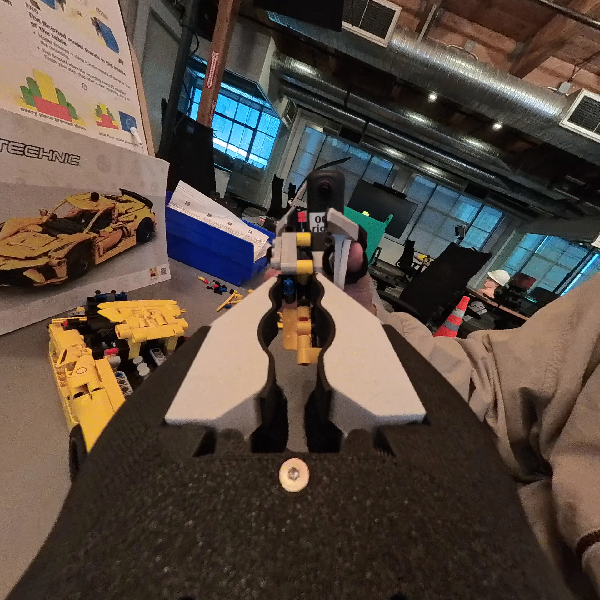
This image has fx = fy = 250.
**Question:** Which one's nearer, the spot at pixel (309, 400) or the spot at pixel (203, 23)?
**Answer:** The spot at pixel (309, 400)

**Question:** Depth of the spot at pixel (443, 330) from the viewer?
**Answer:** Around 2.10 m

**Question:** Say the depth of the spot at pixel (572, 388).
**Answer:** Around 0.28 m

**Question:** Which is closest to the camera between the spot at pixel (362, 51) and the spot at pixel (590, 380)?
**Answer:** The spot at pixel (590, 380)

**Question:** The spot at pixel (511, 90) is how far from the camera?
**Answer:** Around 2.69 m

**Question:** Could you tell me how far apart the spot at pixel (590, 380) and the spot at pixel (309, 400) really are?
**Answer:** Around 0.31 m

